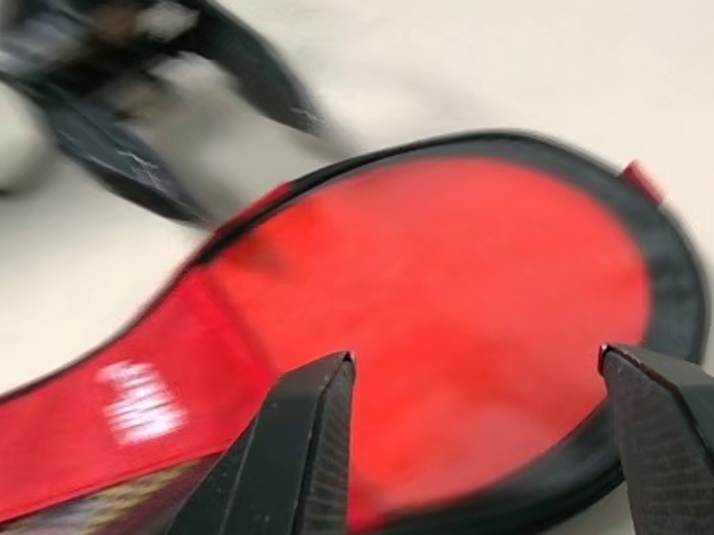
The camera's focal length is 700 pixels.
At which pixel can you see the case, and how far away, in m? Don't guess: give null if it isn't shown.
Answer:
435,314, 0.245 m
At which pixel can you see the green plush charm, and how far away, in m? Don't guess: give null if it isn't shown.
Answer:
null
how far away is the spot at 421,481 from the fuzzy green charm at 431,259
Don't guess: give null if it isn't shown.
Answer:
null
